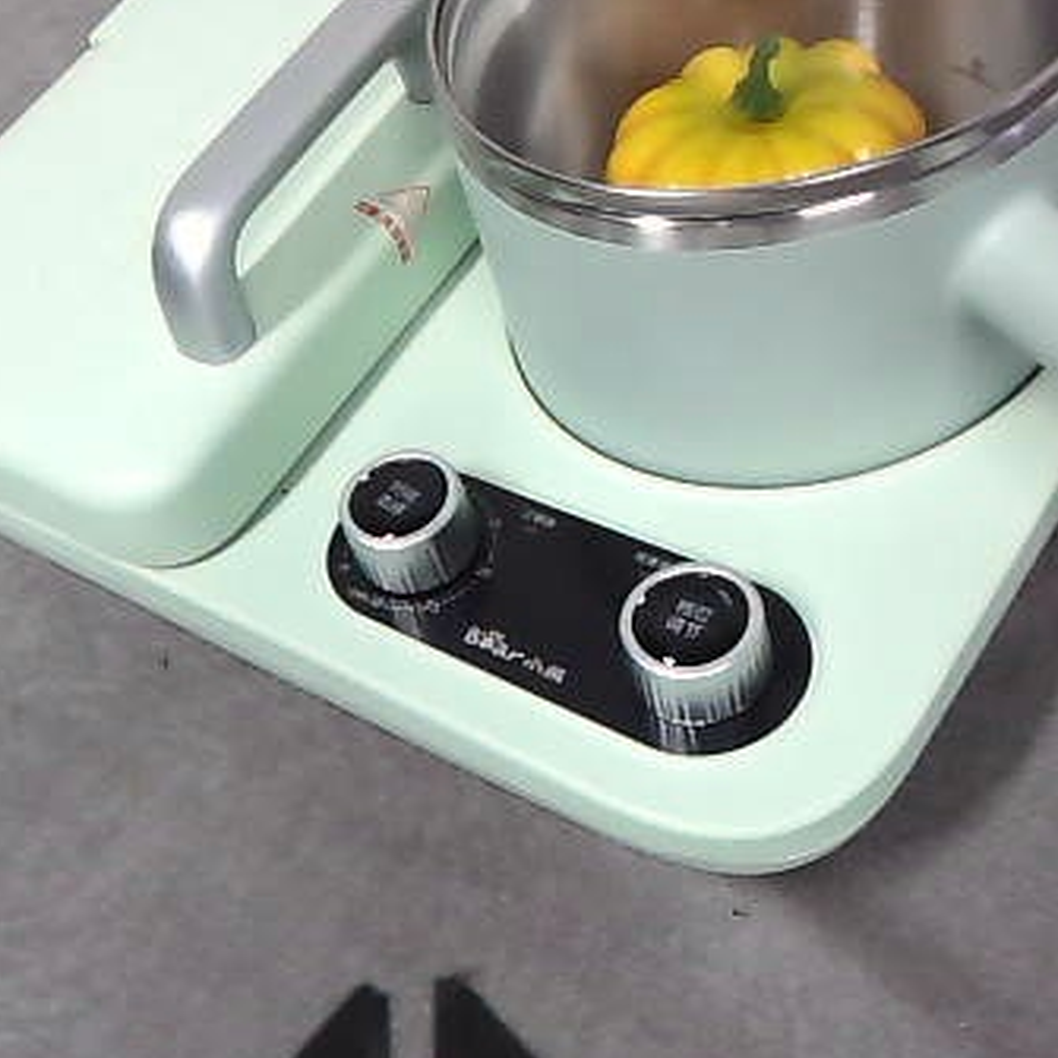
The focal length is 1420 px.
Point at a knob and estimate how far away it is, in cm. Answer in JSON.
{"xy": [690, 630], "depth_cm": 32.3}
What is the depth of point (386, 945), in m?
0.383
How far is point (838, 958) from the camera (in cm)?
34.8
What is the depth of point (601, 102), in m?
0.379
